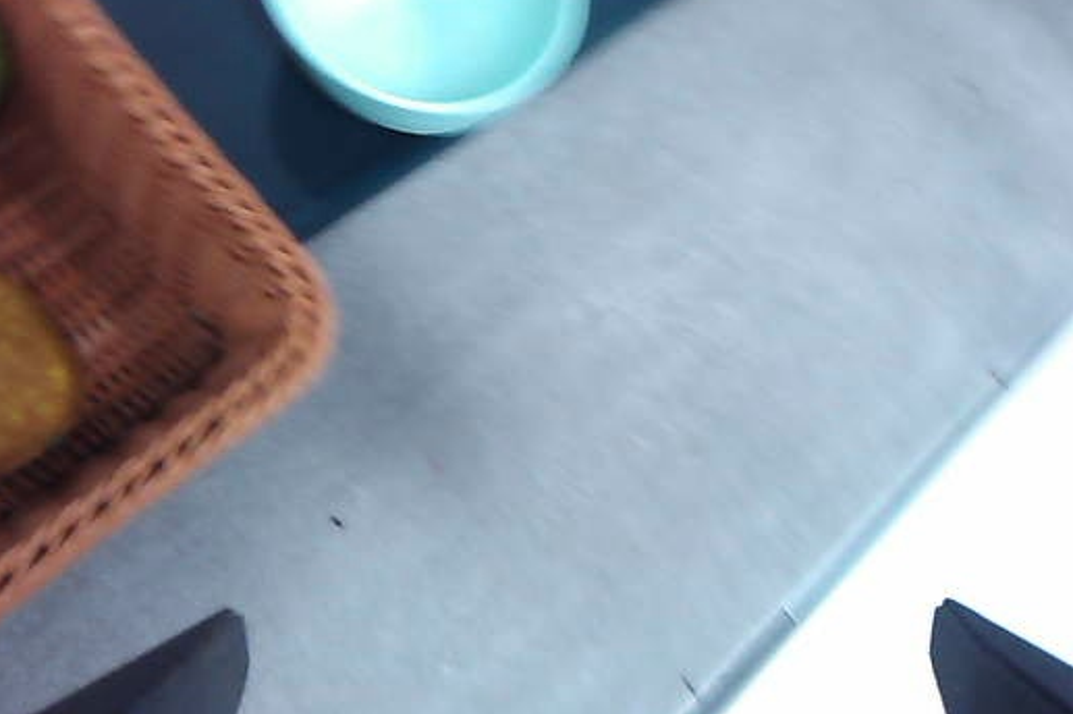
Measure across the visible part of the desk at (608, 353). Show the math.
Real span ≈ 24.5 cm
Opposite edges: (420, 172), (822, 559)
Span in pixels = √((822 - 420)² + (559 - 172)²) = 558 px
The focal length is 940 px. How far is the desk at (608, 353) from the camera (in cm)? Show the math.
Distance from the camera = focal length × real span / span in pixels = 940 × 24.5 / 558 = 41.3 cm
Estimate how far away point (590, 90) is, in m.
0.442
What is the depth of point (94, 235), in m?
0.356
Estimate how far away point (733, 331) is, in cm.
43.1
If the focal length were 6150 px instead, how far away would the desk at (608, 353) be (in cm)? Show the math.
Distance from the camera = focal length × real span / span in pixels = 6150 × 24.5 / 558 = 270.0 cm
